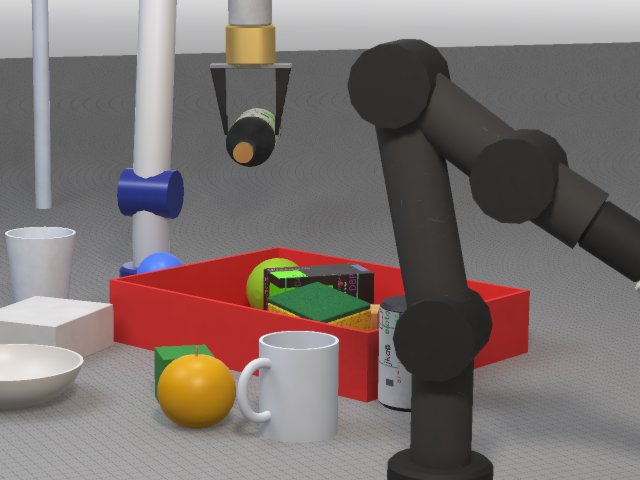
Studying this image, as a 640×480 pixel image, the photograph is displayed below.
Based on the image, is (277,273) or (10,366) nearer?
(10,366)

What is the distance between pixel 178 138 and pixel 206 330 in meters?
2.139

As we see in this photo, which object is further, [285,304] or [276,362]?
[285,304]

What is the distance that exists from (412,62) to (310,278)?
67.8 cm

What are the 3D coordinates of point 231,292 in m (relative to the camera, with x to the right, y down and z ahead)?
(-0.114, 0.068, 2.205)

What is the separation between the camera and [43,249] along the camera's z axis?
211.4 cm

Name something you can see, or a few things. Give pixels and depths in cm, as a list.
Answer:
- mug [294, 386]: 165.0 cm
- box [58, 324]: 192.0 cm

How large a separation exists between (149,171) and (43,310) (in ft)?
1.205

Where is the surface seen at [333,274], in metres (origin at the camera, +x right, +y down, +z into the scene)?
(0.016, 0.042, 2.061)

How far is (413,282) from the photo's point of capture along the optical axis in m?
1.450

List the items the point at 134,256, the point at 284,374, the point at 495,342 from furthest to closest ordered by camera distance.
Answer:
the point at 134,256
the point at 495,342
the point at 284,374

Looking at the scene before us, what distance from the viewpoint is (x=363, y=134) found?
417.3cm

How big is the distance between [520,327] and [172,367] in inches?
19.64

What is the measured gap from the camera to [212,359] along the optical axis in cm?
169.5

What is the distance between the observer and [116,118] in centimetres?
446.0

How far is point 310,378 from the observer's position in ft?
5.414

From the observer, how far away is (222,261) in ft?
7.169

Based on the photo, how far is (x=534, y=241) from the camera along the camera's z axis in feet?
9.038
